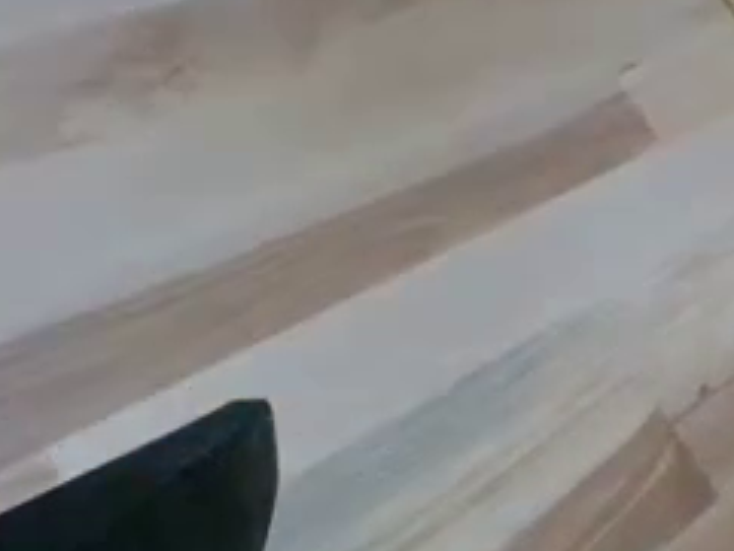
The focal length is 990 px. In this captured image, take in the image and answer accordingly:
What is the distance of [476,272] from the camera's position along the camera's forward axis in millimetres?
365

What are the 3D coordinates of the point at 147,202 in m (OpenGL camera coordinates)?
(-0.070, 0.024, -0.344)

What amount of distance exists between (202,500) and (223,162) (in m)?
0.273

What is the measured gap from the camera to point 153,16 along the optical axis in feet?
1.237

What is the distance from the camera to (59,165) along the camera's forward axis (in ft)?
1.123

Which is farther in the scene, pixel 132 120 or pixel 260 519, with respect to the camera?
pixel 132 120

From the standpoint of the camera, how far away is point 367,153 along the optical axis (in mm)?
375

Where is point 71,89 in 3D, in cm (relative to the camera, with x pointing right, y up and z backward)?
(-9.6, 6.3, -35.5)

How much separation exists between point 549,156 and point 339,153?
87 mm

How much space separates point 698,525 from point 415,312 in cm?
12.8

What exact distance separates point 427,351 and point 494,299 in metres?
0.035

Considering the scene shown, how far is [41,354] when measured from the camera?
314mm

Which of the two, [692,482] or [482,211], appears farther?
[482,211]

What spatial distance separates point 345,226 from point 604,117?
0.132m

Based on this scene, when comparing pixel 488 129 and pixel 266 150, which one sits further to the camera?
pixel 488 129

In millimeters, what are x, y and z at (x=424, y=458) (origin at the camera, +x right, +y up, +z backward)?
(20, -60, -328)

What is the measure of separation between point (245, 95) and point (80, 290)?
0.311 feet

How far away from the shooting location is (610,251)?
38.4 cm

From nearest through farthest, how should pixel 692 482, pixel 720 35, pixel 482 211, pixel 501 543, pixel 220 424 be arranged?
pixel 220 424 → pixel 501 543 → pixel 692 482 → pixel 482 211 → pixel 720 35

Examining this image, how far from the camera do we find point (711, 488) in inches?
13.75

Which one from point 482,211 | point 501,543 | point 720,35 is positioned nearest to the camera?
point 501,543

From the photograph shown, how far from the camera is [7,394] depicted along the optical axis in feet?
1.007

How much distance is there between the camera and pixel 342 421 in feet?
1.073
